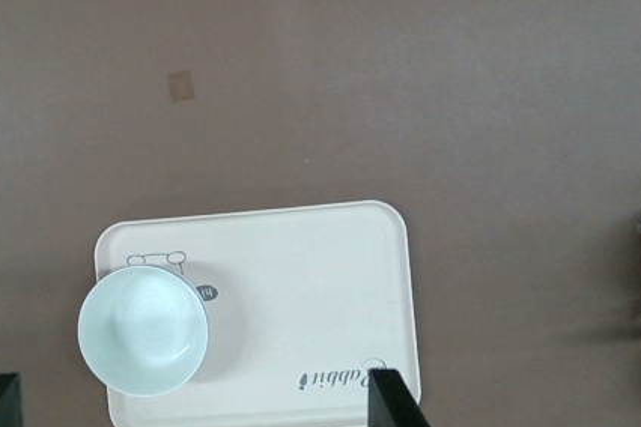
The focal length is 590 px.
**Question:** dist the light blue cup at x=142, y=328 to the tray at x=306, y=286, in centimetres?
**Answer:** 16.5 centimetres.

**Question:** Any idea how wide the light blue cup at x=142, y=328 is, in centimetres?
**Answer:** 11.7 centimetres.

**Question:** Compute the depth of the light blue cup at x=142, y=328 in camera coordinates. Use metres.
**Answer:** 0.568 metres.

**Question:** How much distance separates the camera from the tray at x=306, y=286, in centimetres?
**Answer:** 57.3 centimetres.

